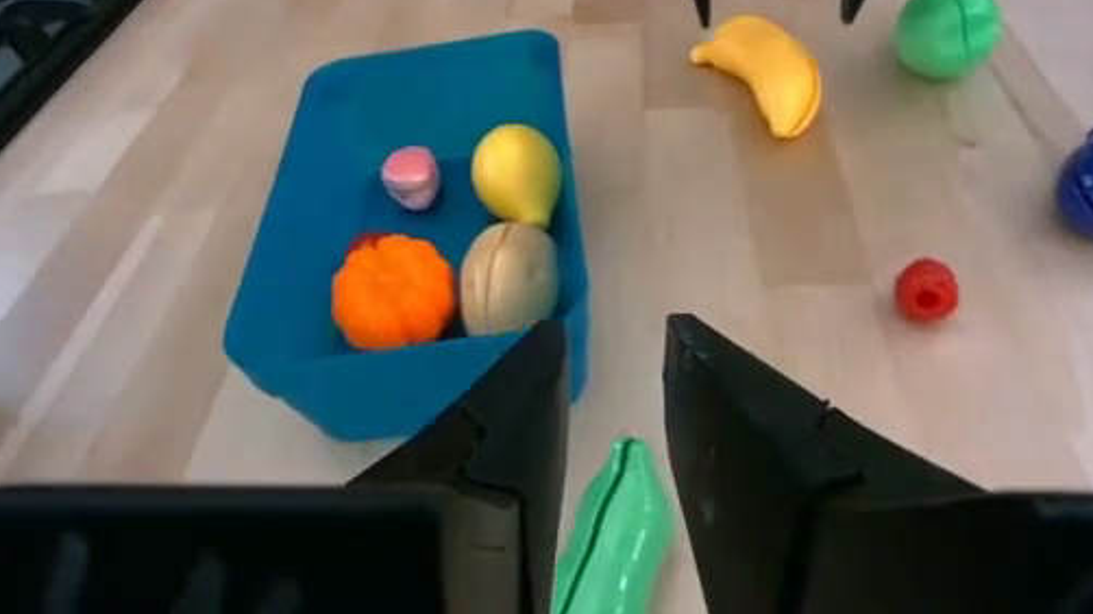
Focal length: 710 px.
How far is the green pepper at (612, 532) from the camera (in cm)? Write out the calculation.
Real span ≈ 2.9 cm
Opposite edges: (575, 520), (664, 549)
Span in pixels = √((664 - 575)² + (549 - 520)²) = 94 px
Distance = focal length × real span / span in pixels = 710 × 2.9 / 94 = 21.9 cm
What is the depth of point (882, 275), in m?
0.30
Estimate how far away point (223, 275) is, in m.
0.36
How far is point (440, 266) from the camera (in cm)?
29.2
